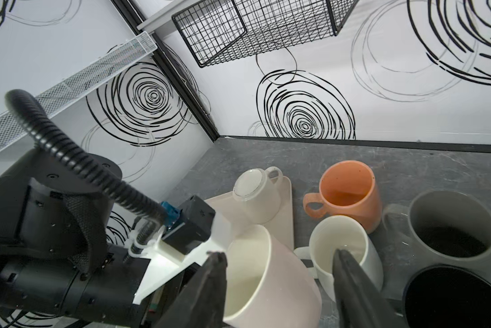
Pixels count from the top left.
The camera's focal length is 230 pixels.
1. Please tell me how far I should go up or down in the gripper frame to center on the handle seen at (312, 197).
Down 17.5 cm.
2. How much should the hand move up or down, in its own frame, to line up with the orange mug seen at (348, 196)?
Down 20.2 cm.
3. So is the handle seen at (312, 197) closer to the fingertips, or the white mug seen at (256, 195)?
The handle.
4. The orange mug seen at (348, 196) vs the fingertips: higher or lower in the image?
Higher.
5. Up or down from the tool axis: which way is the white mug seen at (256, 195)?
Down.
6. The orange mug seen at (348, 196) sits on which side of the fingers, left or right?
Right.
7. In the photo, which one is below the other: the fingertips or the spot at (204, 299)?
The spot at (204, 299).
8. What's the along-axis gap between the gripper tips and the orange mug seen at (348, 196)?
26.3 cm.
